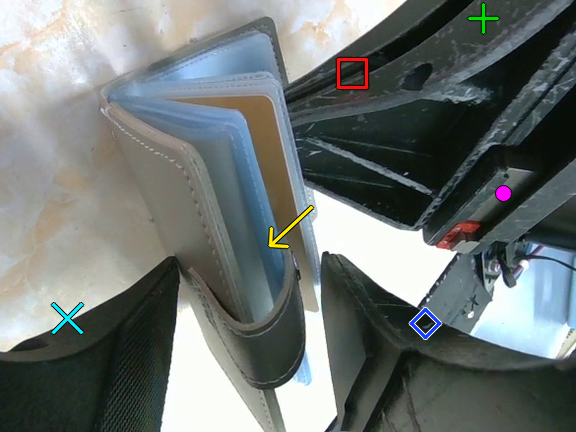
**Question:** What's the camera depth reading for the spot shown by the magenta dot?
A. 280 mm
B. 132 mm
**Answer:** B. 132 mm

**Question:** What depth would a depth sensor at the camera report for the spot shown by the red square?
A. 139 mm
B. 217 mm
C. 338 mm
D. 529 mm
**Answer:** A. 139 mm

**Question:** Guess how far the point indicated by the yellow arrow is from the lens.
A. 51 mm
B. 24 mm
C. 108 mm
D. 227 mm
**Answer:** C. 108 mm

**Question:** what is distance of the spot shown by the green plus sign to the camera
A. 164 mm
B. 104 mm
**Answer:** B. 104 mm

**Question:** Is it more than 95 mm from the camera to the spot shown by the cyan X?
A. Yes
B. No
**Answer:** A. Yes

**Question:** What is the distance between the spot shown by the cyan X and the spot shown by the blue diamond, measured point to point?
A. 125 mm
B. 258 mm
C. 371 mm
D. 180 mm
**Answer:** A. 125 mm

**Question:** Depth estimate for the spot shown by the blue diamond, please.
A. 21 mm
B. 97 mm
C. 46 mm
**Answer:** B. 97 mm

